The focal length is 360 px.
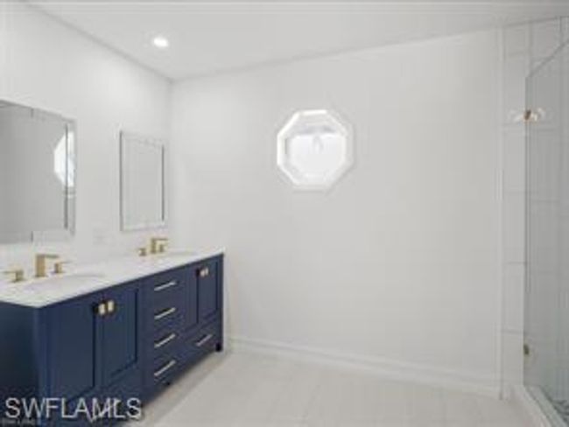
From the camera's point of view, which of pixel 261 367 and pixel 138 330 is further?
pixel 261 367

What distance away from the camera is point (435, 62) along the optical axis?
252 cm

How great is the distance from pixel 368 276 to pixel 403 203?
0.60 metres

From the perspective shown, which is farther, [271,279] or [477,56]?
[271,279]

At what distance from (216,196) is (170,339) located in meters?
1.25

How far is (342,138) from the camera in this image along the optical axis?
2.83 m

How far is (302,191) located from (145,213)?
134 centimetres

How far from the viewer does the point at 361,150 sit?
107 inches

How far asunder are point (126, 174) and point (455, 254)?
2522mm

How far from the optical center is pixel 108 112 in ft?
8.84

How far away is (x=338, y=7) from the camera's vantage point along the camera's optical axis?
2.13 m

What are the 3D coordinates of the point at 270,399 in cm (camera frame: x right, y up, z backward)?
(-9, -120, -234)

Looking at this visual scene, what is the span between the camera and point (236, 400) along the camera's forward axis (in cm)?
232

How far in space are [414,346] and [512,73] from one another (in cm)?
196

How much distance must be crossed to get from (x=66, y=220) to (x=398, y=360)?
249 centimetres

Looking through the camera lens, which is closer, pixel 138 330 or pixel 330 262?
pixel 138 330

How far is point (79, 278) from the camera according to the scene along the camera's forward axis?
6.93 feet

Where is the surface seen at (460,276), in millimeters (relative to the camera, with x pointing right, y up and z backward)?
(1206, -434, -2471)

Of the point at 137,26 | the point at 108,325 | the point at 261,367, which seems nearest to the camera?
the point at 108,325

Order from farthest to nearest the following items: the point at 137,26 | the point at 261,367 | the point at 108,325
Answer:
the point at 261,367 → the point at 137,26 → the point at 108,325

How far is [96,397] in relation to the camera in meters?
1.86

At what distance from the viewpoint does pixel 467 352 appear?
96.8 inches

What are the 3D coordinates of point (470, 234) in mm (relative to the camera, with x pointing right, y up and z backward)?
(1258, -145, -2443)
